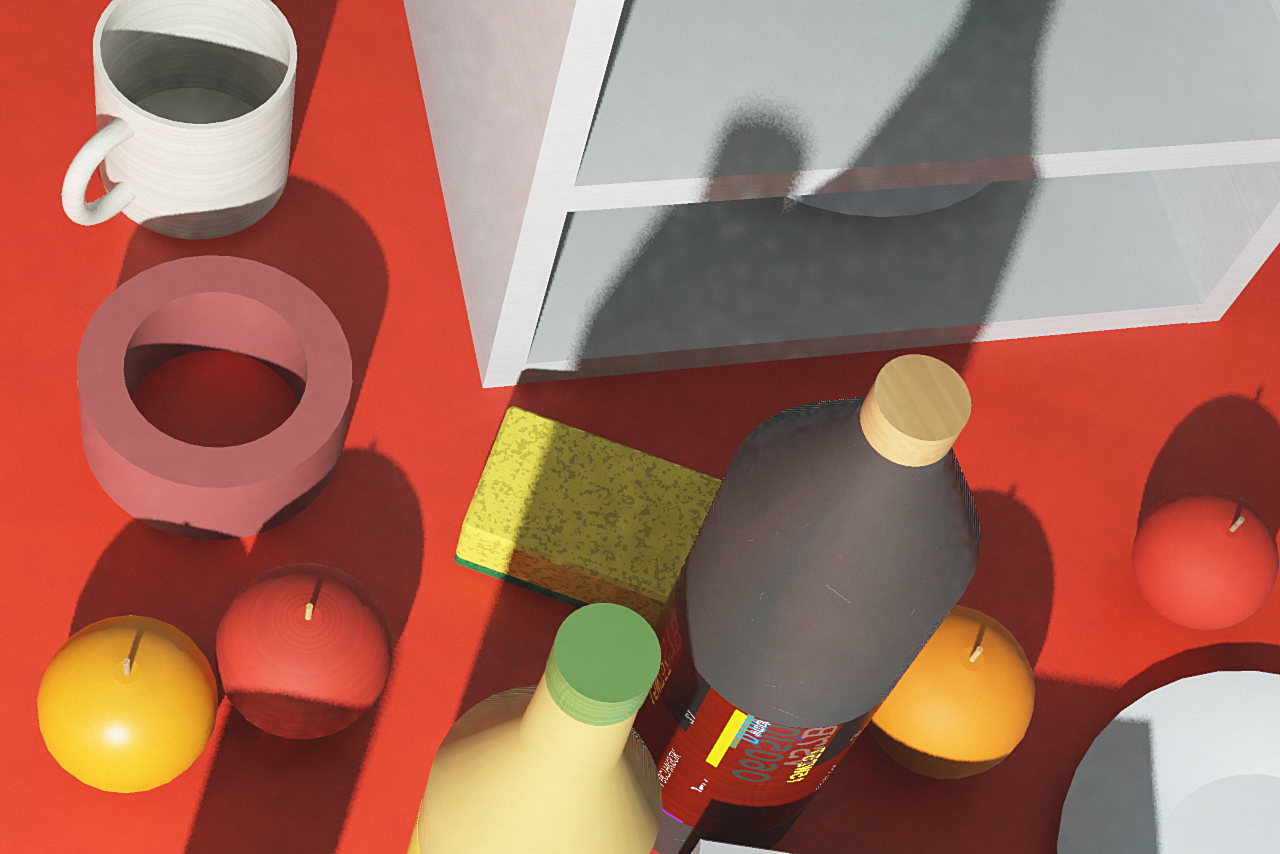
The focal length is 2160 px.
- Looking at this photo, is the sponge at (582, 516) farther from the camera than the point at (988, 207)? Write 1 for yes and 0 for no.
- 0
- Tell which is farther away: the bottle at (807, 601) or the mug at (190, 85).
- the mug
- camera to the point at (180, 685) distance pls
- 82.5cm
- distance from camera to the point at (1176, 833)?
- 93.2cm
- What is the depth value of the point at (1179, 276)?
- 106.7cm
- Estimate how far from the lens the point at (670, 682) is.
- 78.8cm
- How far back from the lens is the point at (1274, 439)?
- 105.0cm
